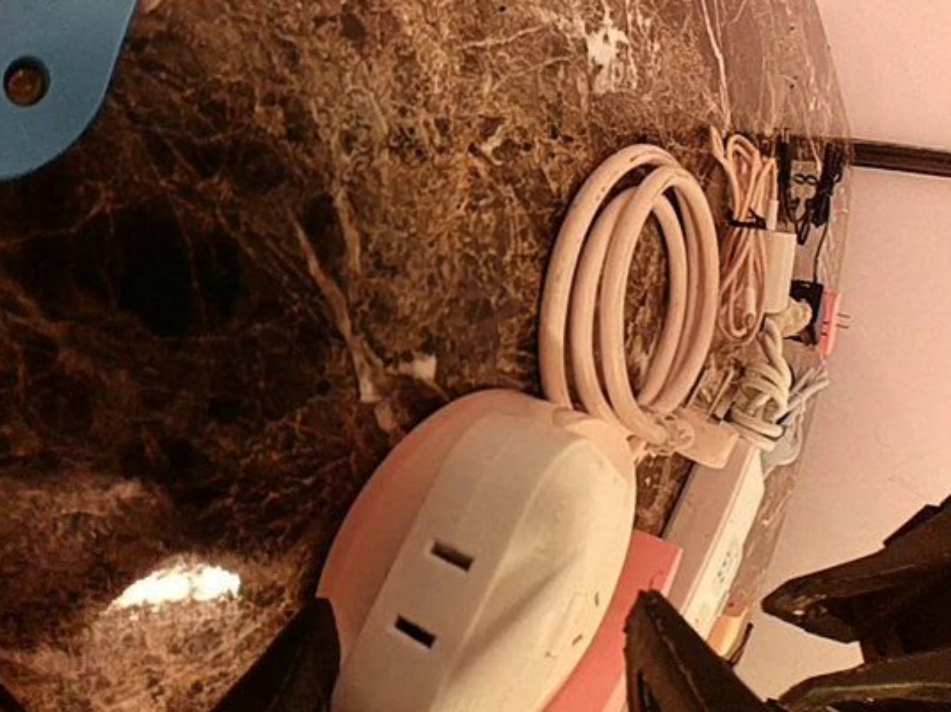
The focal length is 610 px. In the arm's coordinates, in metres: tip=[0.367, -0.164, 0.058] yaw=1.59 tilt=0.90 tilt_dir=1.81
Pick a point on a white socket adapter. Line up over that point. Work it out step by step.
White socket adapter: pixel (477, 556)
Where the gripper would land: (447, 603)
Error right in the image: about 0.008 m
Error up in the image: about 0.007 m
Image right, in the arm's axes = (cos(yaw), sin(yaw)) = (cos(1.59), sin(1.59)) = (-0.019, 1.000)
Image up, in the arm's axes = (-sin(yaw), cos(yaw)) = (-1.000, -0.019)
Move = error right * image right + error up * image up = 0.008 * (-0.019, 1.000) + 0.007 * (-1.000, -0.019) = (-0.007, 0.008) m
Target = tip + move = (0.367, -0.164) + (-0.007, 0.008) = (0.360, -0.156) m
Length of the move = sqrt((-0.007)^2 + 0.008^2) = 0.011 m
Lined up before the move (within 0.02 m)? 0.011 < 0.02, so yes
